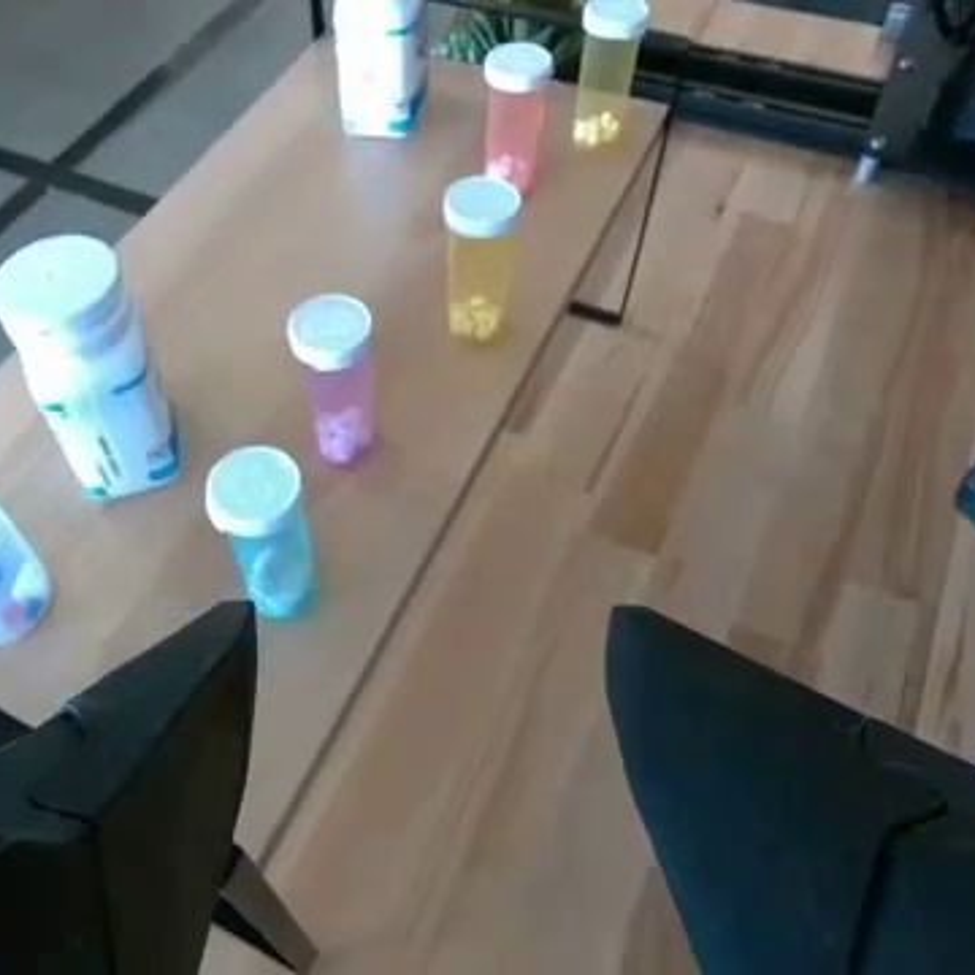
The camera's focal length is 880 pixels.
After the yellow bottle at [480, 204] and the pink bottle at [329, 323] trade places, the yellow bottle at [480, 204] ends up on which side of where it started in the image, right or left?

Left

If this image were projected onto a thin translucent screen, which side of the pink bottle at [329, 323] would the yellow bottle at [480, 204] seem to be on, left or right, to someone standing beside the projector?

Right

